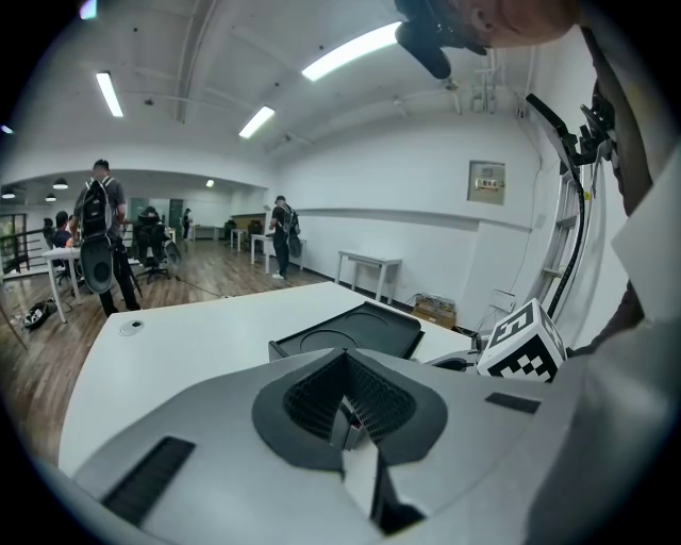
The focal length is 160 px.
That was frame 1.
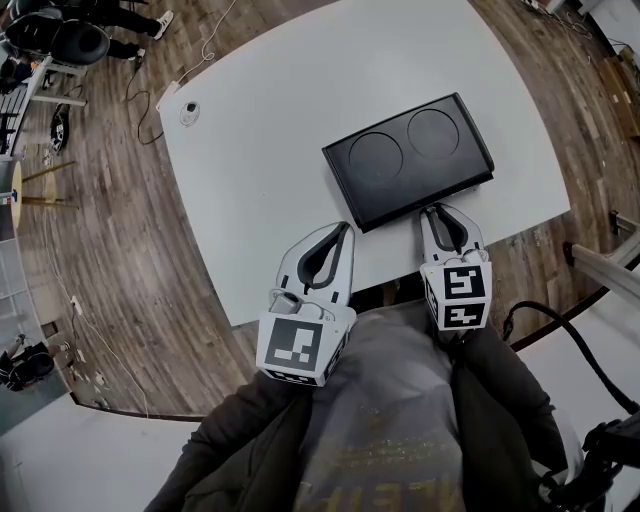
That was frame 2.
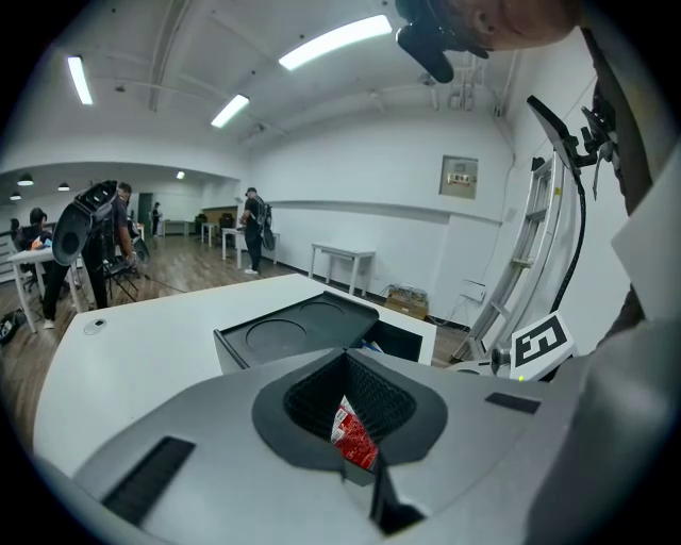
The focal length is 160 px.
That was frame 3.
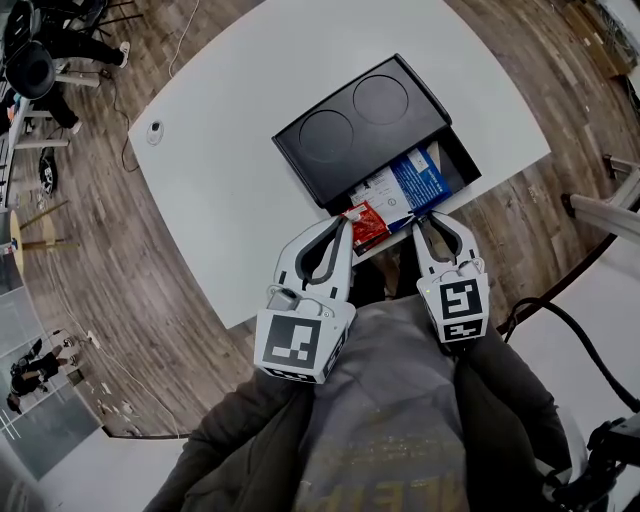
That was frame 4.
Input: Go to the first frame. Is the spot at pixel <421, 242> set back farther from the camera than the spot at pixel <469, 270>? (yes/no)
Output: Yes.
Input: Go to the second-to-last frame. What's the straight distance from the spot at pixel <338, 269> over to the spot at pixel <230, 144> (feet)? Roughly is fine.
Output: Approximately 14 feet.
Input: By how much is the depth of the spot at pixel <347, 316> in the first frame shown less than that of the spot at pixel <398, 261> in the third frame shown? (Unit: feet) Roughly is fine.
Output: 6 feet.
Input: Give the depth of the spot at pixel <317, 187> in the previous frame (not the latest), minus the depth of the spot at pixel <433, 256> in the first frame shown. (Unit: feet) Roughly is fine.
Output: 2 feet.
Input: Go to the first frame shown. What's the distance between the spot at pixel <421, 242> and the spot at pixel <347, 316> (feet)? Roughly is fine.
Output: Approximately 7 feet.
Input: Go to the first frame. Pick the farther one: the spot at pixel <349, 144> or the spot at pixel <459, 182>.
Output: The spot at pixel <349, 144>.
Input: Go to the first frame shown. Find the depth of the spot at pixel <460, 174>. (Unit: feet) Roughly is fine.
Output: Approximately 5 feet.
